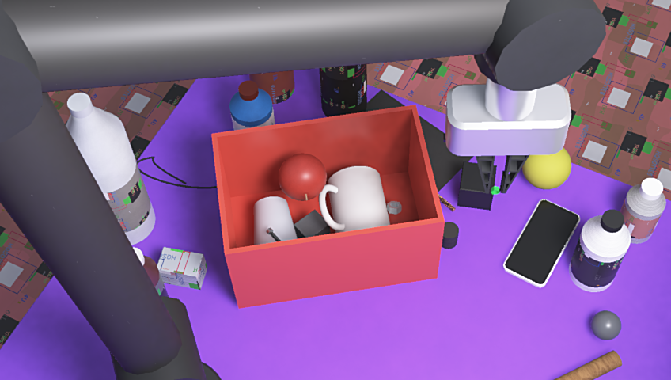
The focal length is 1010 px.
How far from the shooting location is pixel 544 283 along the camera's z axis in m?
1.490

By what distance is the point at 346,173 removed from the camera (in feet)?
4.957

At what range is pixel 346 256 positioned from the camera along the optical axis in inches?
55.24

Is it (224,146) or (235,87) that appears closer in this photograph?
(224,146)

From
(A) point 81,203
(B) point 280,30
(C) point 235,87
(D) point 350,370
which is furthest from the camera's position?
(C) point 235,87

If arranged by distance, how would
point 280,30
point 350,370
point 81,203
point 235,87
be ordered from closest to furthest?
1. point 280,30
2. point 81,203
3. point 350,370
4. point 235,87

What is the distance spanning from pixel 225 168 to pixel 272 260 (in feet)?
0.671

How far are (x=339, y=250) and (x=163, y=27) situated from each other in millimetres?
694

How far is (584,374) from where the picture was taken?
1.396 m

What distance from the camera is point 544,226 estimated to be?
1540mm

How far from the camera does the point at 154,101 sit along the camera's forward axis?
2.527 meters

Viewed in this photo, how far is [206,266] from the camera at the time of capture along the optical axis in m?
1.522

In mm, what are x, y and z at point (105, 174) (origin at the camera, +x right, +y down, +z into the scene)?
(-316, -21, 1384)

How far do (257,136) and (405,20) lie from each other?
67.4 cm

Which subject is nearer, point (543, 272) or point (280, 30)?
point (280, 30)

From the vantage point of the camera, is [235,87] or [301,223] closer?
[301,223]

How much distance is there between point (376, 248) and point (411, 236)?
5.3cm

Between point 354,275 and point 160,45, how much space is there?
76.9 centimetres

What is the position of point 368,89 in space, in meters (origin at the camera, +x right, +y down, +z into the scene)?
(0.055, -0.169, 1.698)

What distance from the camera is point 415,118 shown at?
145.5 cm

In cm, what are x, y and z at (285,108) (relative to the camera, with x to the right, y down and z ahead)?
(-8.4, -13.7, 168.3)

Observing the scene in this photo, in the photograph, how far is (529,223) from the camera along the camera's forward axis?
60.77 inches

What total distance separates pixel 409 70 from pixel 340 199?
111.9cm
